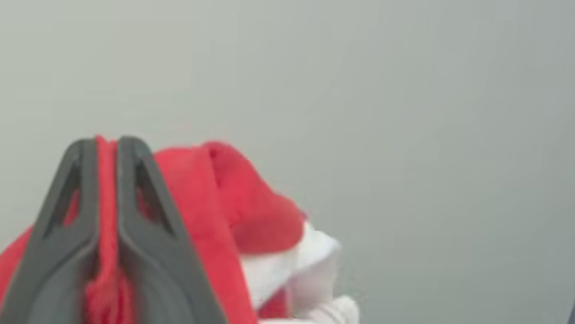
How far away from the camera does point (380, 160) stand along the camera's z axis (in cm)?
53.8

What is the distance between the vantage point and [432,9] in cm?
47.9

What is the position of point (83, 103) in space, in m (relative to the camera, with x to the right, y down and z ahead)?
(-0.182, -0.052, 0.468)

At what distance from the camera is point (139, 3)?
1.429 ft

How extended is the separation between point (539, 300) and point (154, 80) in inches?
17.62

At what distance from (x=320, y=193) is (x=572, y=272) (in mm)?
264

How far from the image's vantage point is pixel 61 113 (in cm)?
46.8

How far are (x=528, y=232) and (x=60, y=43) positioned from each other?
47.2cm

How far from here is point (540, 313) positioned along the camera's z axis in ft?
2.126

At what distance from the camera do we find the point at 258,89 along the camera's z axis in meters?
0.488

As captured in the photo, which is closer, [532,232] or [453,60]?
[453,60]

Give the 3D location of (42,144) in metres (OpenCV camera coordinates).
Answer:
(-0.229, -0.015, 0.479)

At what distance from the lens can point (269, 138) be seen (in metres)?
0.512

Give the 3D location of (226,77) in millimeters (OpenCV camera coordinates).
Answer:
(-51, -74, 478)

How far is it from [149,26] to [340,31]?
16.0 centimetres

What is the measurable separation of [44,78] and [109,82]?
0.061 metres

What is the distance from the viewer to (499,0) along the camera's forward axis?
0.485 m

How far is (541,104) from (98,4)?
38.9 cm

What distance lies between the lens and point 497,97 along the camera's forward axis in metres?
0.525
